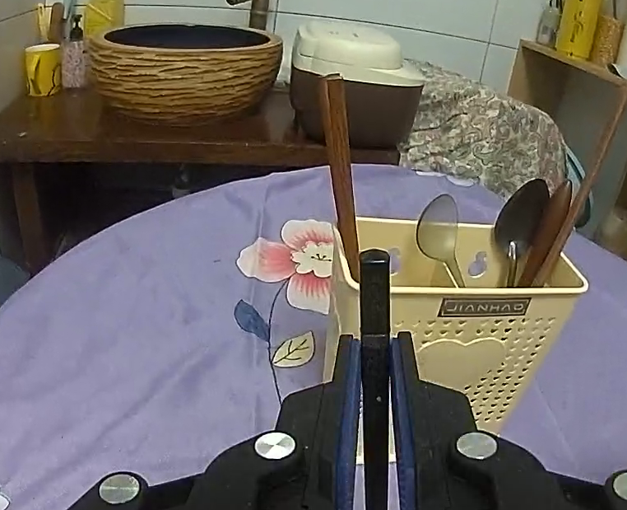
Relative to the camera, is the dark wooden counter near (62, 129) farther off than the cream perforated utensil holder near (482, 335)? Return JSON.
=> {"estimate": true}
In terms of distance from the camera, does the woven basin near (186, 72) exceed the black chopstick near (375, 451)? Return JSON.
=> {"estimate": true}
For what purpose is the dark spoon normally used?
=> It is normally used for scooping, stirring or serving food.
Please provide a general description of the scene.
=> A black gripper extends over a table covered with a purple floral cloth, where a cream perforated holder contains spoons and other utensils. Behind the table, a dark wooden counter supports a textured brown basin, a yellow mug and a cream and brown container. A light tiled wall and a patterned fabric are visible in the background.
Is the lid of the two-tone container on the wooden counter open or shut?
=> The lid of the container is shut.
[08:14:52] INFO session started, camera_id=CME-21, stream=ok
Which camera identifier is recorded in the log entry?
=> The identifier is CME-21.
